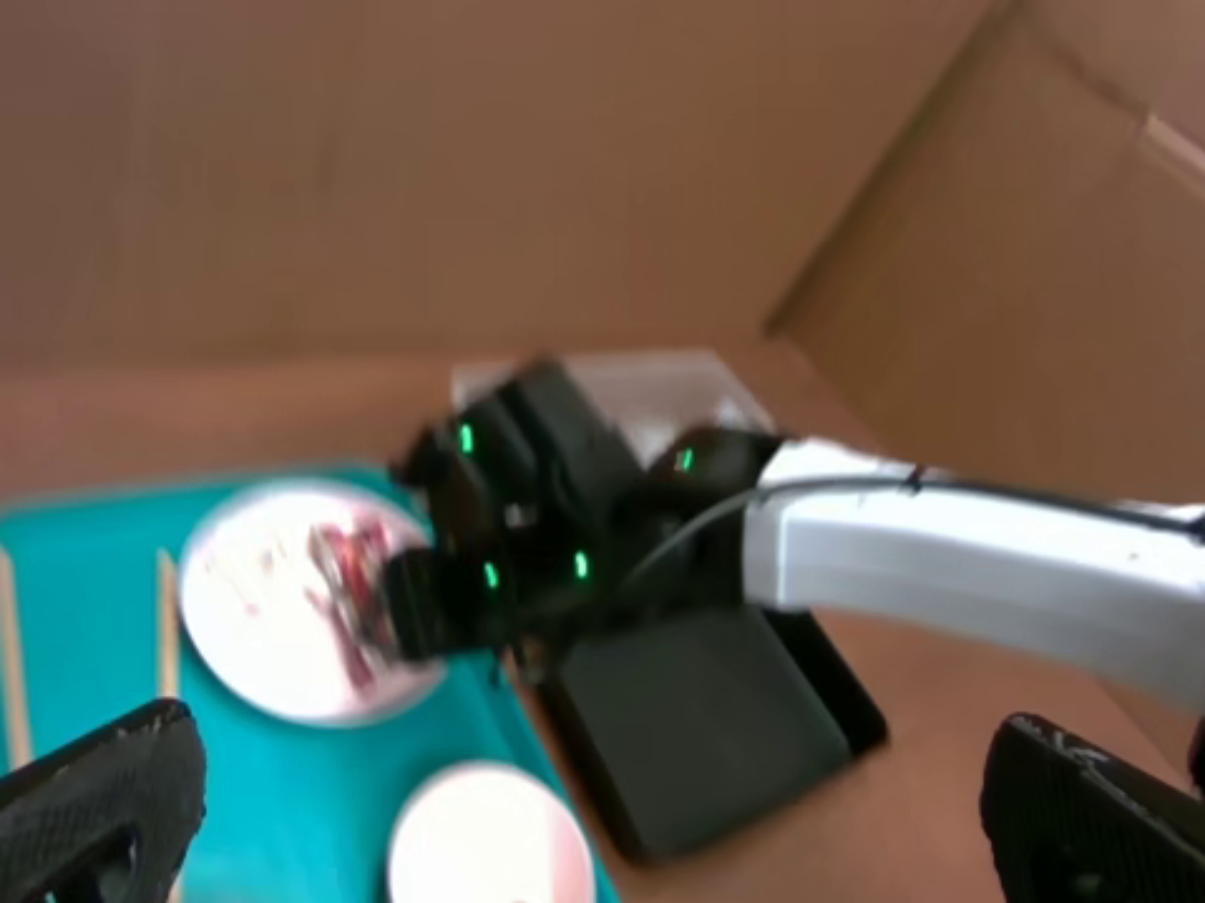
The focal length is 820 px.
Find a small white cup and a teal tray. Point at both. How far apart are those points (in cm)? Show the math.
Small white cup: pixel (489, 843), depth ≈ 49.5 cm
Teal tray: pixel (310, 788), depth ≈ 48.8 cm
Difference in the image plane ≈ 11.2 cm
Depth difference = 49.5 - 48.8 = 0.7 cm
Total distance = sqrt(difference in the image plane^2 + depth difference^2) = sqrt(11.2^2 + 0.7^2) = 11.2 cm
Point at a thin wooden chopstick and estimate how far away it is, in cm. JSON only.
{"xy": [3, 582], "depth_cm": 49.0}
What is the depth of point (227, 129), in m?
0.55
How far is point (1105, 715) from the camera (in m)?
0.88
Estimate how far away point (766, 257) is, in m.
1.01
